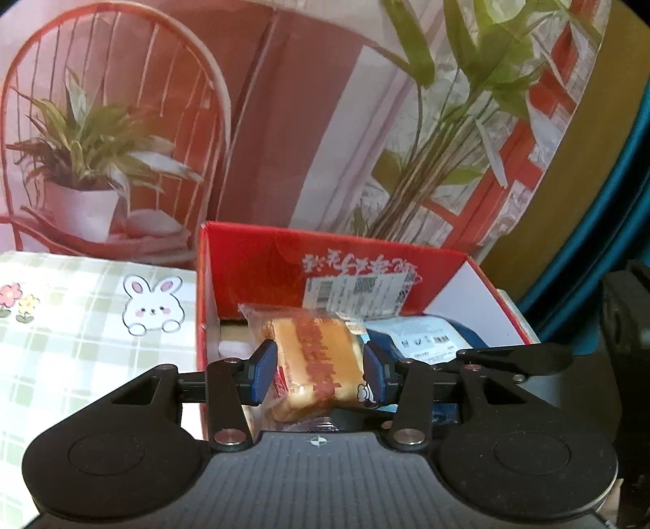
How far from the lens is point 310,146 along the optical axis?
370mm

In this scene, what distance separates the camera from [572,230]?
0.549 meters

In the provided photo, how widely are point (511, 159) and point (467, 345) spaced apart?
0.342 metres

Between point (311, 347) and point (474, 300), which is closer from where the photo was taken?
point (311, 347)

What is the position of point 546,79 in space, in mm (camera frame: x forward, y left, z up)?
(303, -359, 302)

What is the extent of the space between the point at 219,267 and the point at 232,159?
0.172m

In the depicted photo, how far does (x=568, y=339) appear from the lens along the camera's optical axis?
532mm

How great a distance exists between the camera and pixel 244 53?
0.260m

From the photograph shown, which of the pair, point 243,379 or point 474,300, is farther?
point 474,300

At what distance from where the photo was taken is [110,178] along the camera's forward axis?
12.50 inches

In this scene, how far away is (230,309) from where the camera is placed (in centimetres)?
29.3

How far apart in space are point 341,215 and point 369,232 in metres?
0.067

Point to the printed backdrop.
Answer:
[284, 122]

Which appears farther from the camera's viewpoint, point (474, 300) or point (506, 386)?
point (474, 300)

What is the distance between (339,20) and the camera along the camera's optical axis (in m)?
0.248

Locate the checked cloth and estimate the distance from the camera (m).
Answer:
[81, 326], 0.240 m

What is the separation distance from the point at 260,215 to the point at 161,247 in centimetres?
16.3

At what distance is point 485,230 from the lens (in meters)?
0.492

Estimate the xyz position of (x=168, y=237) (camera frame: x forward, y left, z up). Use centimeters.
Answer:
(41.0, 22.7, 5.0)
